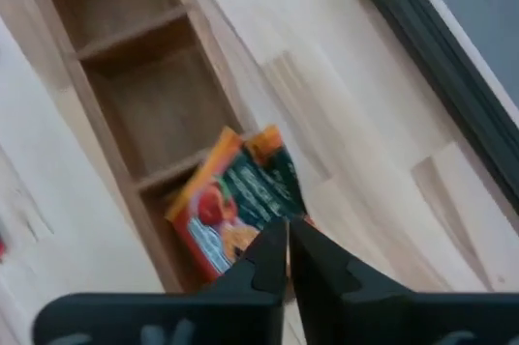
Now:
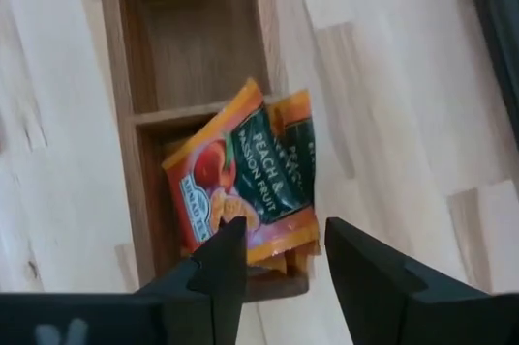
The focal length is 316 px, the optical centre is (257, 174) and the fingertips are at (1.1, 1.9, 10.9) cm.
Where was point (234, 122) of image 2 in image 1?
[221, 164]
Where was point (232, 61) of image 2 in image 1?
[200, 112]
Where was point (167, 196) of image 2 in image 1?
[178, 242]
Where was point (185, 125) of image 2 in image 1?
[177, 178]
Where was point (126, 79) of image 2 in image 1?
[118, 156]
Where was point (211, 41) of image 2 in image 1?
[177, 100]
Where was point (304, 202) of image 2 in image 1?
[299, 213]
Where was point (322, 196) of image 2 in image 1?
[311, 202]
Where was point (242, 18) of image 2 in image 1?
[197, 74]
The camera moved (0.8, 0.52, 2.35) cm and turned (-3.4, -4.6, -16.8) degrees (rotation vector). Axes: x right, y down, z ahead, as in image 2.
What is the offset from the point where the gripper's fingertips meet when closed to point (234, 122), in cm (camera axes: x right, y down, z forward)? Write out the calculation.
Match in image 1: (221, 164)
Lens distortion: small
Corrected for the turn = (221, 164) rotated by (3.4, 4.6, 16.8) degrees = (253, 139)
Shift in x = 253 − 234 = 19 px
Pixels from centre = 253 − 257 = -4 px
Depth = (focal length × move right − pixels from centre × move ahead) / shift = (316 × 0.8 − (-4) × 2.35) / 19 = (252.8 − (-9.4)) / 19 = 262.2 / 19 = 13.8 cm
Right of the camera = (x − centre x) × depth / focal length = (234 − 257) × 13.8 / 316 = -1.0 cm
Down from the camera = (y − centre y) × depth / focal length = (122 − 174) × 13.8 / 316 = -2.3 cm
Offset = (right, down, depth) − fingertips = (-1.0, -2.3, 13.8) − (1.1, 1.9, 10.9) = (-2.1, -4.2, 2.9) cm
Is that point where the fingertips would close? no
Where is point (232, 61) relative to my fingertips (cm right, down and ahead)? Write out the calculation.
Match in image 1: (200, 112)
Lens distortion: small
Corrected for the turn = (200, 112) rotated by (3.4, 4.6, 16.8) degrees = (248, 83)
Shift in y = 83 − 61 = 22 px
Pixels from centre = 83 − 174 = -91 px
Depth = (focal length × move down − pixels from centre × move ahead) / shift = (316 × 0.52 − (-91) × 2.35) / 22 = (164.32 − (-213.85)) / 22 = 378.17 / 22 = 17.2 cm
Right of the camera = (x − centre x) × depth / focal length = (232 − 257) × 17.2 / 316 = -1.4 cm
Down from the camera = (y − centre y) × depth / focal length = (61 − 174) × 17.2 / 316 = -6.2 cm
Offset = (right, down, depth) − fingertips = (-1.4, -6.2, 17.2) − (1.1, 1.9, 10.9) = (-2.5, -8.1, 6.3) cm
Is that point where the fingertips would close? no
